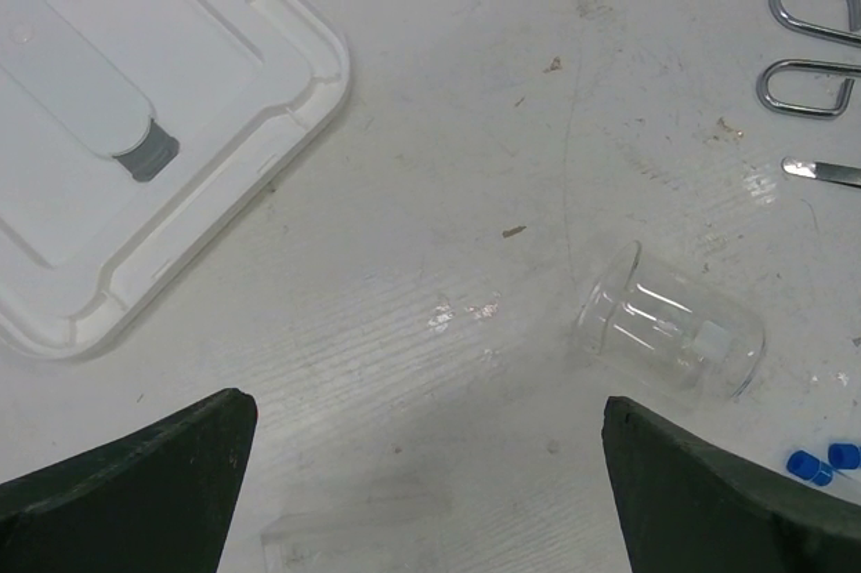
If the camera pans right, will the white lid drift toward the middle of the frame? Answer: no
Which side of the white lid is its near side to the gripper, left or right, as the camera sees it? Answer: right
